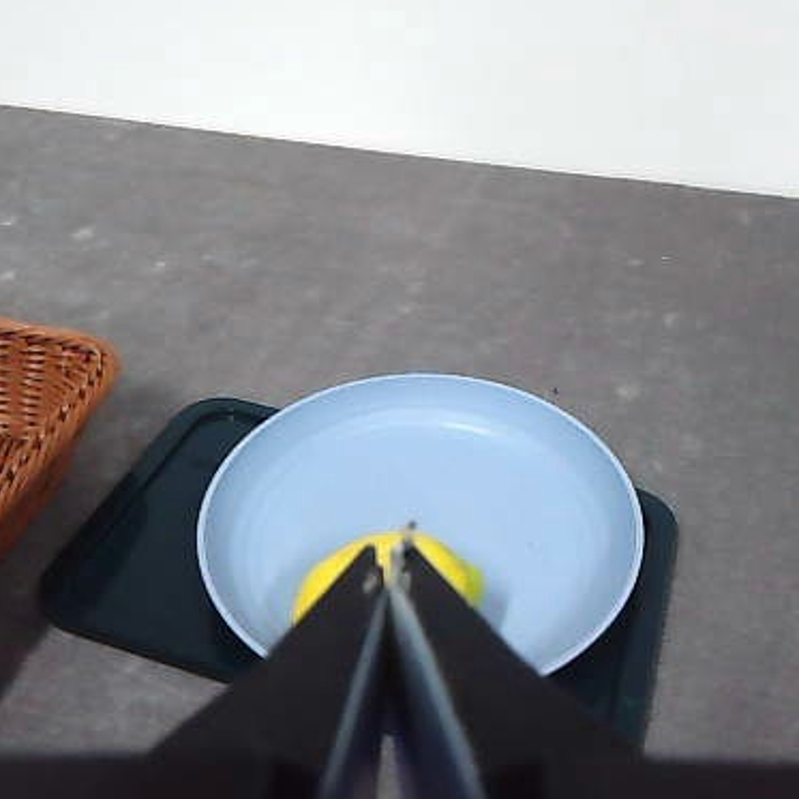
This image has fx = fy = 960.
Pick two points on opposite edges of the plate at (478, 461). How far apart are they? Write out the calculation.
Physical size ≈ 19.6 cm
Edge pixels: (203, 505), (641, 532)
Size in pixels = √((641 - 203)² + (532 - 505)²) = 439 px
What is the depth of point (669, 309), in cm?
61.5
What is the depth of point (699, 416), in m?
0.53
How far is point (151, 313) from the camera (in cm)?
62.0
